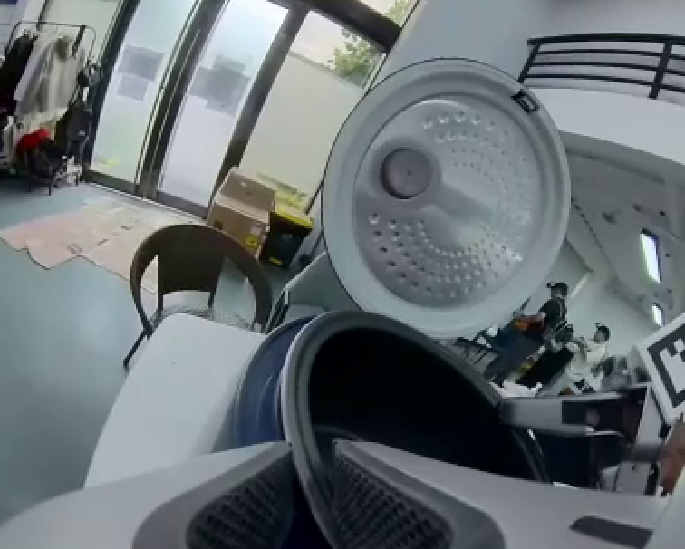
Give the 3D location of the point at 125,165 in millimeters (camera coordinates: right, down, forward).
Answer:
(-2465, -1349, 2602)

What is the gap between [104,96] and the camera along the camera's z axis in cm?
219.9

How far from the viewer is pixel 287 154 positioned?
3.086 metres

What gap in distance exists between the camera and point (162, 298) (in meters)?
0.961

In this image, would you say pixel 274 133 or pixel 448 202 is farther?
pixel 274 133

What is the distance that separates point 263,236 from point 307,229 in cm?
52.4

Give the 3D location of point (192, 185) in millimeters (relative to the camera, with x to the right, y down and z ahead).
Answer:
(-1723, -1085, 2940)

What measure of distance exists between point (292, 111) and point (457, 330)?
10.782ft

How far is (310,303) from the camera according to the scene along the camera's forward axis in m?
1.231

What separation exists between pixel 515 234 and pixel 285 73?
10.918ft

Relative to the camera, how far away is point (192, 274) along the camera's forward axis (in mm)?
1040

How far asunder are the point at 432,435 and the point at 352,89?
11.695 feet

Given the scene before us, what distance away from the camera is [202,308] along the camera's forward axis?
3.636 ft

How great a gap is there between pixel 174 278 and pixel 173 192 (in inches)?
100.10

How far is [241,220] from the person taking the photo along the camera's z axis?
231.1 centimetres

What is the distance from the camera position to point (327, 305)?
4.185 feet

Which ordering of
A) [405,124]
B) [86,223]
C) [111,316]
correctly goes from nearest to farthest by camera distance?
1. [405,124]
2. [111,316]
3. [86,223]

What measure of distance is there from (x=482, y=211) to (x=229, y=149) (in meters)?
3.239

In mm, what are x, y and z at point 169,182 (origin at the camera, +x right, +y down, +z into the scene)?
(-1989, -1137, 2841)

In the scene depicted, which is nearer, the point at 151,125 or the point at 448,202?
the point at 448,202

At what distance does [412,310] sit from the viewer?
290 millimetres

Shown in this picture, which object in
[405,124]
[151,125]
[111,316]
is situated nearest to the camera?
[405,124]
